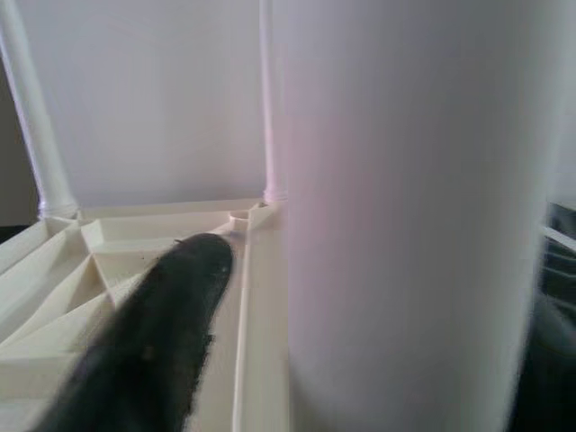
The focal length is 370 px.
**Question:** Distance, pixel (x=147, y=277) to pixel (x=474, y=265) in centimetres?
**Answer:** 6.3 cm

**Question:** How far into the scene is pixel (x=409, y=88), counting from the camera in centimetres?
**Answer:** 5.6 cm

**Question:** Range to pixel (x=474, y=265) in centimetres?
**Answer:** 6.6 cm

**Question:** dist pixel (x=486, y=252) to pixel (x=427, y=182) in centimetres?
**Answer:** 2.2 cm

**Question:** Does pixel (x=461, y=52) fall at a range of less than 2.7 cm from the camera?
**Answer:** no

